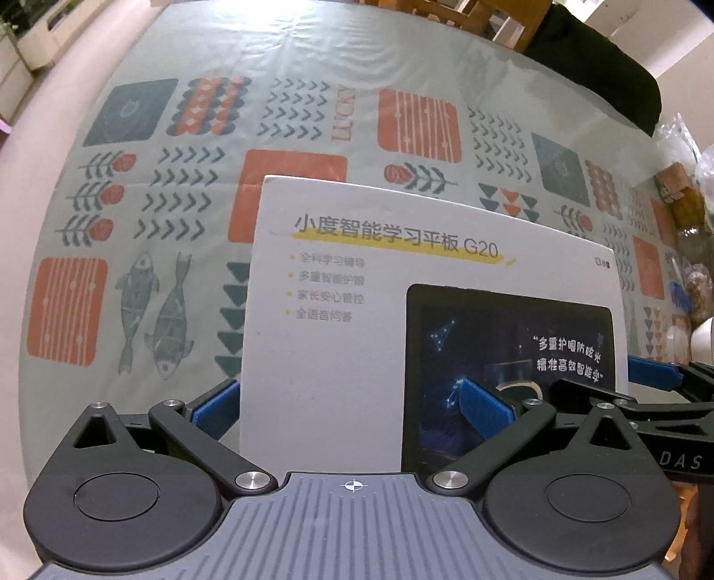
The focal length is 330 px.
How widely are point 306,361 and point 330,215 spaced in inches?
2.50

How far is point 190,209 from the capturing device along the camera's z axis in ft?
0.898

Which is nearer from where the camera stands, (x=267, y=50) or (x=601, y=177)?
(x=267, y=50)

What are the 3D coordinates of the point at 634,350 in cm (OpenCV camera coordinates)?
(41.1, 6.6, 35.5)

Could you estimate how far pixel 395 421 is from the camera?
5.28 inches

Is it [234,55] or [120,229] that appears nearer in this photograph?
[120,229]

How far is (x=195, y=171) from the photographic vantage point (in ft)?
0.920

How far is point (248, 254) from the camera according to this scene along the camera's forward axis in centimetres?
27.7

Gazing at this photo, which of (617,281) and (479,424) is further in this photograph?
(617,281)

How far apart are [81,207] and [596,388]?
0.440m

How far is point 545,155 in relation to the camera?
37.9 cm

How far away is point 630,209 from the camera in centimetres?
41.2

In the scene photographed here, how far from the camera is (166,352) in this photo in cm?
24.9

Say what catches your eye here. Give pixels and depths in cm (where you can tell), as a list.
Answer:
- white box lid [357, 338]: 13.6 cm
- tablecloth [187, 188]: 27.6 cm
- white bowl [702, 338]

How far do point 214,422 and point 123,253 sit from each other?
9.34 inches

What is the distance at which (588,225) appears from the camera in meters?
0.372

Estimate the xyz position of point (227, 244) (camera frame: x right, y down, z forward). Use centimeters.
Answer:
(-11.0, -5.3, 27.5)

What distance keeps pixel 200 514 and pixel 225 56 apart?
0.463 metres
